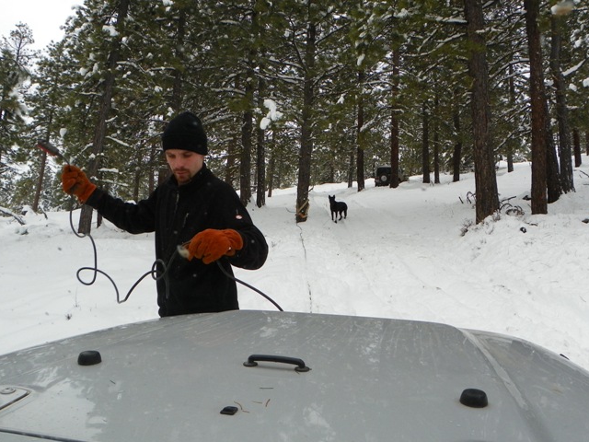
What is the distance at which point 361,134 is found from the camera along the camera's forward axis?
1574 cm

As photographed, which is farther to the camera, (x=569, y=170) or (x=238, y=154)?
(x=238, y=154)

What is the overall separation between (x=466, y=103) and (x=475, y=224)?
802cm

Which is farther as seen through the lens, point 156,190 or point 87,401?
point 156,190

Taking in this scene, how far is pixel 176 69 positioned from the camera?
15.5m

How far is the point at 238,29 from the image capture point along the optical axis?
588 inches

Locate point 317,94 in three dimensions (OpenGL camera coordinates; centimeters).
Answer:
(99, 522, -1678)

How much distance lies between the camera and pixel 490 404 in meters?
1.15

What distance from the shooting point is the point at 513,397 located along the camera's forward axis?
4.02 feet

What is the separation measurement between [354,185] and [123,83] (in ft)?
97.7

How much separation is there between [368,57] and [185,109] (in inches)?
373

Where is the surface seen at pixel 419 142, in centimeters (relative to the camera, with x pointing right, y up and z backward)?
(800, 503, -2560)

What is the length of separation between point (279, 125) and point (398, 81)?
4417 mm

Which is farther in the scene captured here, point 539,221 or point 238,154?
point 238,154

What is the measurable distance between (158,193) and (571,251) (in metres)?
7.94

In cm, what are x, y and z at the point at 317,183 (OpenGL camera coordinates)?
(320, 497, -5425)

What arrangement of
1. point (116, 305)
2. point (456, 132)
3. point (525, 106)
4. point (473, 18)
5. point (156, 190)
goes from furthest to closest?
point (456, 132), point (525, 106), point (473, 18), point (116, 305), point (156, 190)

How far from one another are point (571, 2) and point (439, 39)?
4.28 m

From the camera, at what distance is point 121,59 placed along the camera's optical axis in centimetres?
1605

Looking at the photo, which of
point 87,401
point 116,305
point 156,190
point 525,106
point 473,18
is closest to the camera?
point 87,401

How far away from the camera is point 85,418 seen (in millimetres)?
1121

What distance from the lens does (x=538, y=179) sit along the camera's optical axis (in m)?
11.0

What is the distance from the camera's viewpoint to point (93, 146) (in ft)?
52.6
